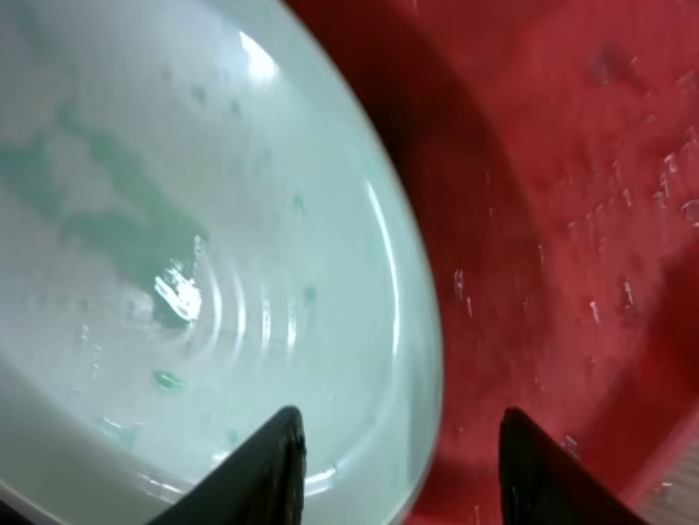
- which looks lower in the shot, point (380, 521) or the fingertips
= point (380, 521)
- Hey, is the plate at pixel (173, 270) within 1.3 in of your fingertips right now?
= no
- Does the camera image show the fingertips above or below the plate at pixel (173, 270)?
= below
